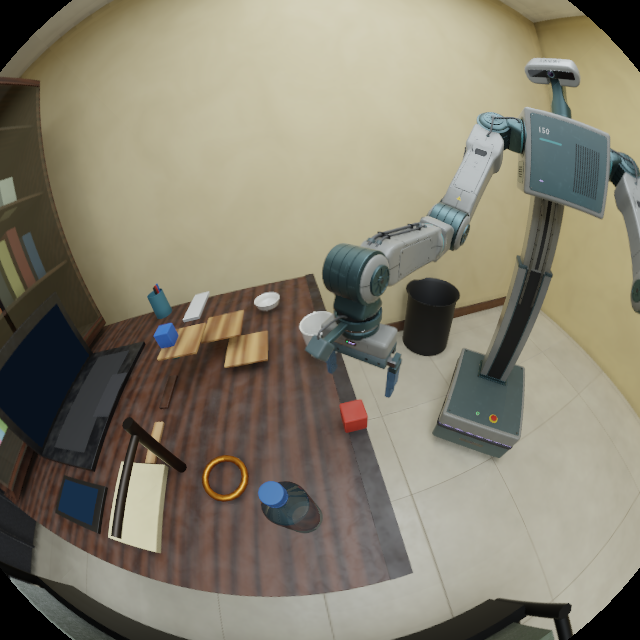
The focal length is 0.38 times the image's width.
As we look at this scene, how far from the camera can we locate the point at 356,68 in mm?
796

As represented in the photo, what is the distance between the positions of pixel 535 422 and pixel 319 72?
235.4 cm

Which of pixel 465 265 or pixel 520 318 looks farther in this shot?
pixel 465 265

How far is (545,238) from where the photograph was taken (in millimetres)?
596

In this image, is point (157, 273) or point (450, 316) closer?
point (157, 273)

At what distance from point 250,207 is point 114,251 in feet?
3.133

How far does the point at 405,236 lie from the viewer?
354mm

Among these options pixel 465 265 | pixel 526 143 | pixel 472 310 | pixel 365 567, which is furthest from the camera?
pixel 472 310

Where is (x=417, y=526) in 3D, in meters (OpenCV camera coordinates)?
(0.446, 0.945, 0.770)

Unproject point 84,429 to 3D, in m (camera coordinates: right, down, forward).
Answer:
(-0.769, 0.358, 0.470)

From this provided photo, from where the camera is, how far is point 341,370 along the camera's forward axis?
0.633m

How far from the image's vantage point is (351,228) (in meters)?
1.365

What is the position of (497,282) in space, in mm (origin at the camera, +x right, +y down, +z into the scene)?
(1622, -343, 1802)

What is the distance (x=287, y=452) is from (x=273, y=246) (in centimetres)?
115.3

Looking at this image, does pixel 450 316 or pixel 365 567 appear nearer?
pixel 365 567

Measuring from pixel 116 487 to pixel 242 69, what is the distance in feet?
5.693

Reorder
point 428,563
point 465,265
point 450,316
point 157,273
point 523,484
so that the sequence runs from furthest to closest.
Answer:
point 465,265, point 450,316, point 157,273, point 523,484, point 428,563

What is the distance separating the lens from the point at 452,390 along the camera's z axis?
1.078 m

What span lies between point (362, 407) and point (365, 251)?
0.333m

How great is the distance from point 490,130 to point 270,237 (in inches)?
46.54

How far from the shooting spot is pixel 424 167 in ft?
3.888

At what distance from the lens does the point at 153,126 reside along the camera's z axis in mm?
791

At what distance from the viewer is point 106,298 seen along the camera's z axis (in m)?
1.282
